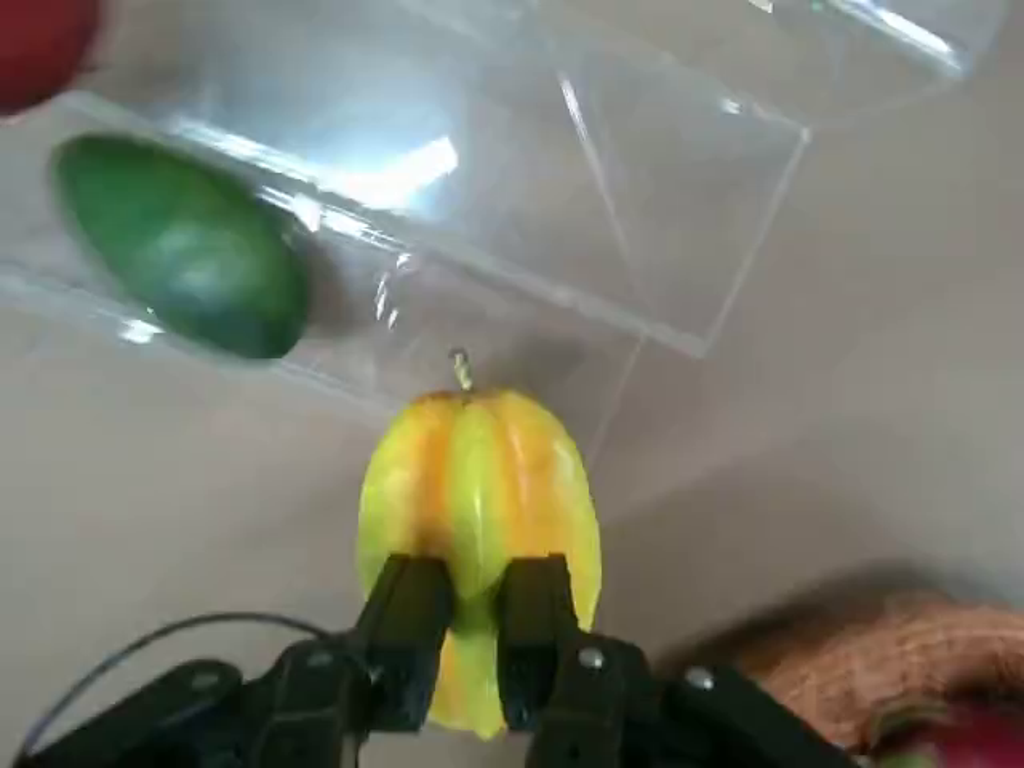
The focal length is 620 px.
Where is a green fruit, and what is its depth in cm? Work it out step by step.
Location: (184, 240)
Edges: (136, 302), (230, 172)
Size in pixels = √((230 - 136)² + (302 - 172)²) = 160 px
Real size ≈ 5.3 cm
Distance from the camera = focal length × real size / size in pixels = 620 × 5.3 / 160 = 20.5 cm
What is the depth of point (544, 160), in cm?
27.7
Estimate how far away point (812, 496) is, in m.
0.336
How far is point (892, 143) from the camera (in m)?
0.293
